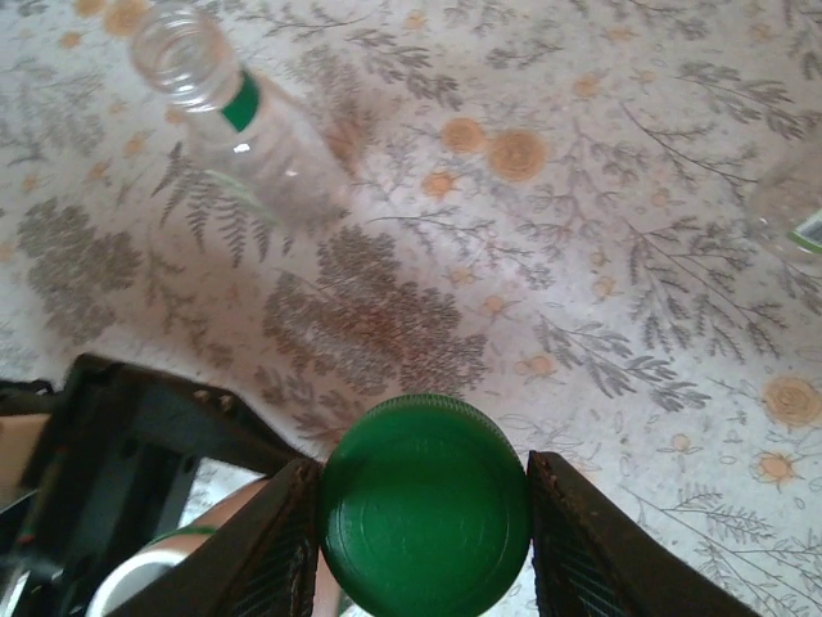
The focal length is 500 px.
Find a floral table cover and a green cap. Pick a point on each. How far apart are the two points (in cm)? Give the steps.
Floral table cover: pixel (541, 260), depth: about 31.9 cm
Green cap: pixel (427, 521), depth: about 8.7 cm
Difference in the image plane: about 10.6 cm
Depth difference = 31.9 - 8.7 = 23.2 cm
Straight-line distance = sqrt(difference in the image plane^2 + depth difference^2) = sqrt(10.6^2 + 23.2^2) = 25.5 cm
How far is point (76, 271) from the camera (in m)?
0.376
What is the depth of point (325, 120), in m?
0.368
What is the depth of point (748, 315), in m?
0.291
